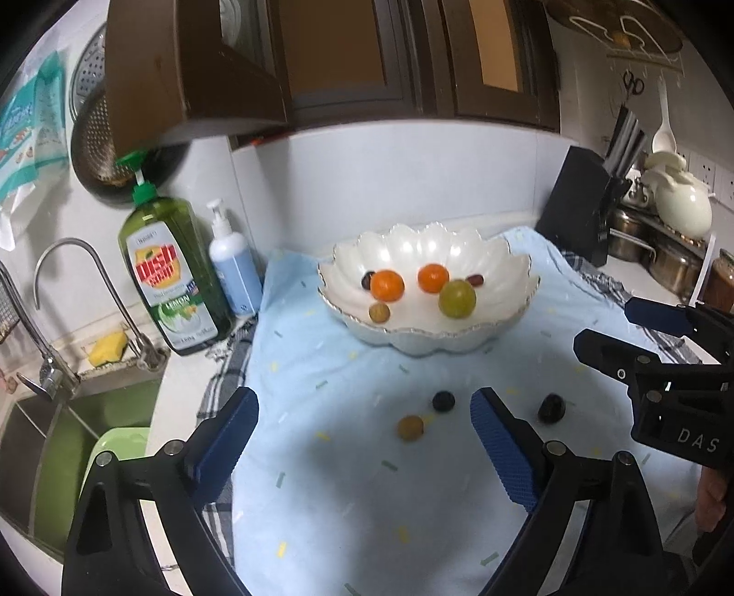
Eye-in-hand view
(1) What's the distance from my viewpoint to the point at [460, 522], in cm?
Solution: The estimated depth of the point at [460, 522] from the camera is 16.3 cm.
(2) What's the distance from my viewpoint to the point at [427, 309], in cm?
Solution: The estimated depth of the point at [427, 309] from the camera is 37.6 cm.
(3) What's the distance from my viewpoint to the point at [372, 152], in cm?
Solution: The estimated depth of the point at [372, 152] from the camera is 39.6 cm.
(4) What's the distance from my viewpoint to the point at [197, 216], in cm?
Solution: The estimated depth of the point at [197, 216] from the camera is 36.5 cm.
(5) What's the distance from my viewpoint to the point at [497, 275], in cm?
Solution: The estimated depth of the point at [497, 275] from the camera is 38.1 cm.
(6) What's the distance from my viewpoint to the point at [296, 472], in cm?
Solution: The estimated depth of the point at [296, 472] from the camera is 21.3 cm.
